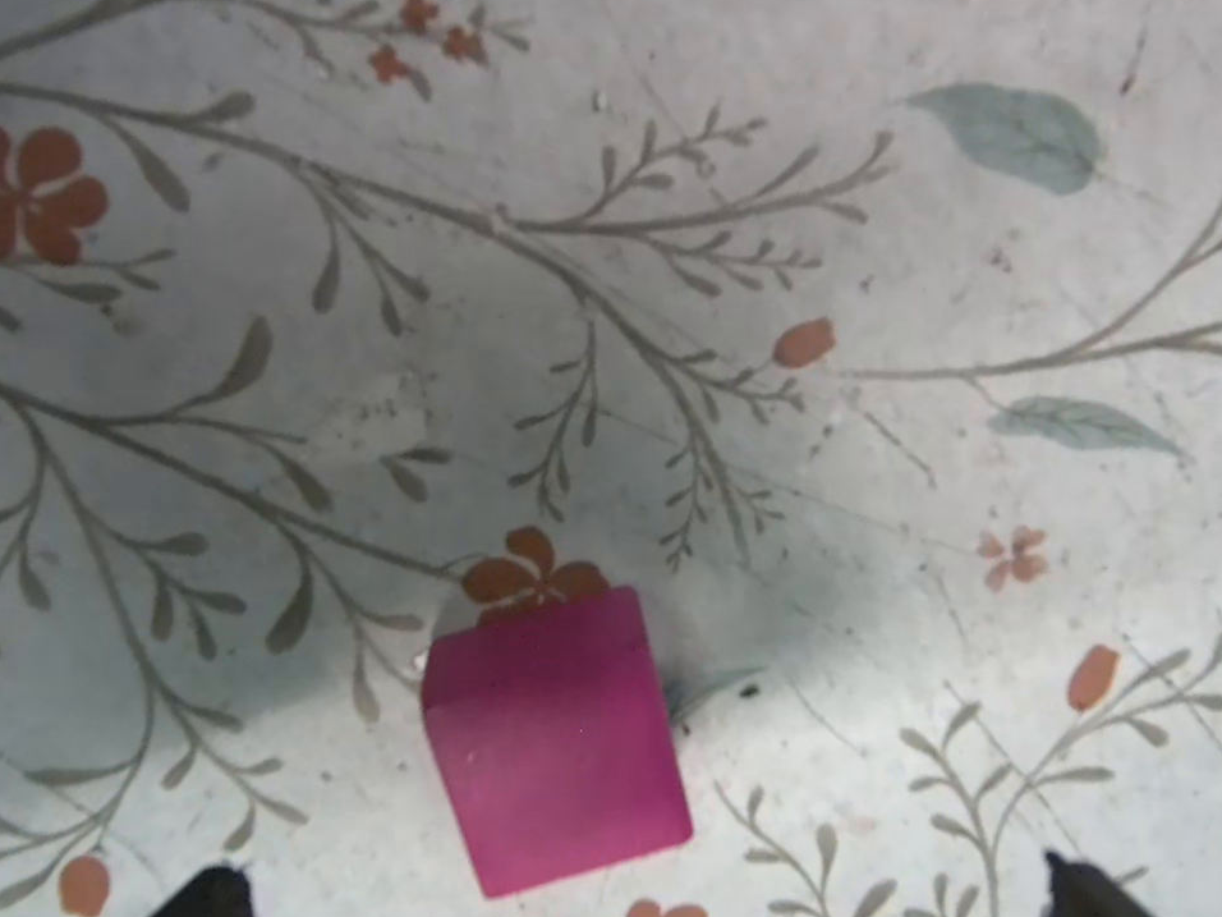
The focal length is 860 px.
Please report the distance between the lens and the short magenta cube seen at (543,711).
(A) 10.5cm
(B) 5.3cm
(C) 40.8cm
(D) 20.7cm
A
I'd like to know the width of the short magenta cube seen at (543,711).
(A) 4.7cm
(B) 2.9cm
B
